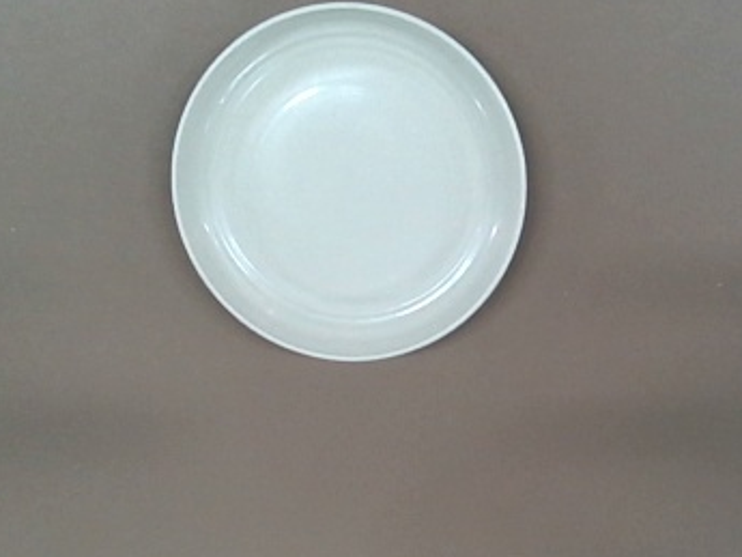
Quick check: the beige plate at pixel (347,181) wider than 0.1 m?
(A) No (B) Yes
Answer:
B
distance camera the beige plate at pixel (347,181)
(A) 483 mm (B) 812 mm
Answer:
A
